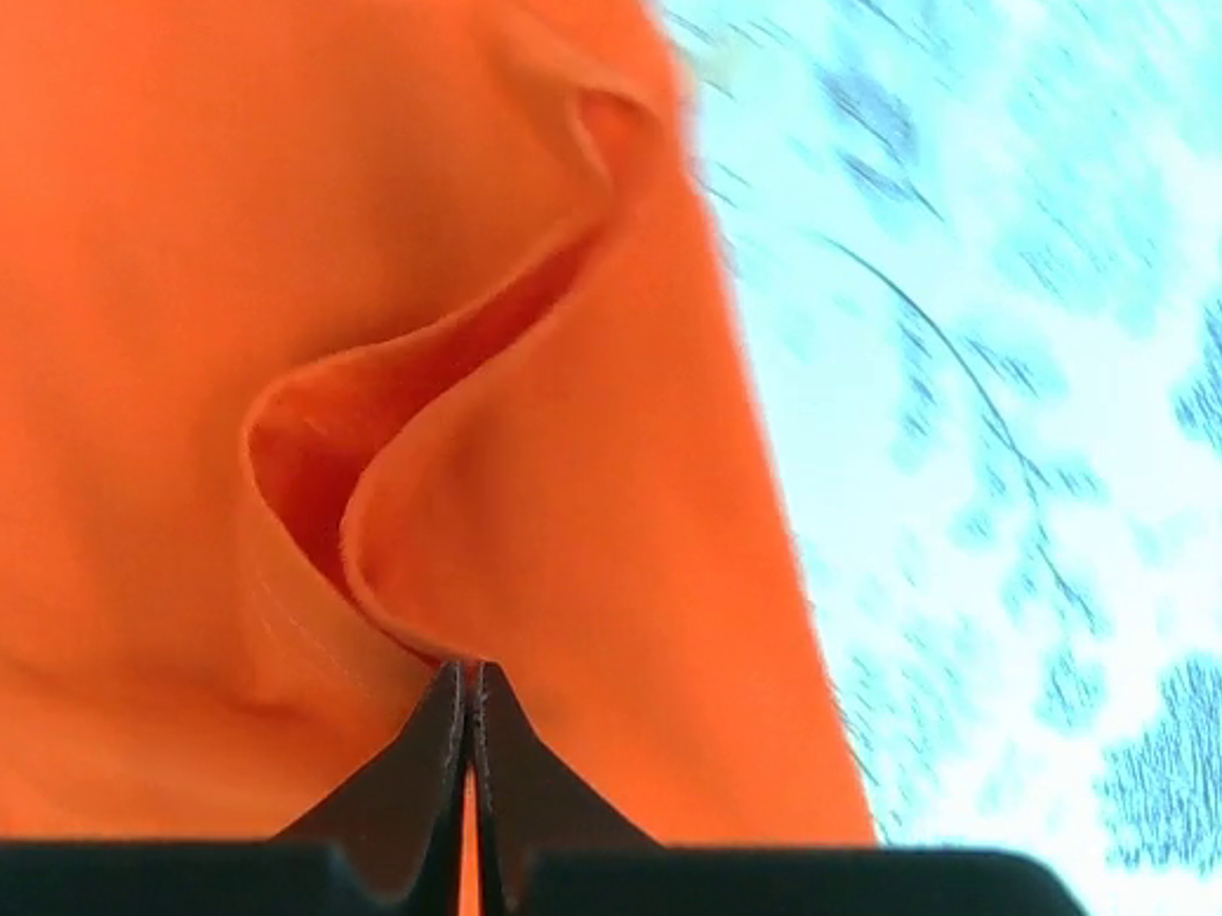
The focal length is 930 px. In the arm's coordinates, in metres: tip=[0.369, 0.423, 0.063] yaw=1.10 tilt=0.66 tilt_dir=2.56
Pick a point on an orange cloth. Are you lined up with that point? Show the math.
Orange cloth: at (213, 359)
Going straight down, the gripper lands at: (458, 625)
Error right in the picture ≈ -0.045 m
Error up in the picture ≈ 0.051 m
Picture right, in the arm's axes = (cos(yaw), sin(yaw)) = (cos(1.10), sin(1.10)) = (0.454, 0.891)
Picture up, in the arm's axes = (-sin(yaw), cos(yaw)) = (-0.891, 0.454)
Move = error right · picture right + error up · picture up = -0.045 · (0.454, 0.891) + 0.051 · (-0.891, 0.454) = (-0.066, -0.017) m
Goal = tip + move = (0.369, 0.423) + (-0.066, -0.017) = (0.303, 0.406) m
Distance to move = √((-0.066)² + (-0.017)²) = 0.068 m
Lined up (within 0.02 m)? 0.068 ≥ 0.02, so no
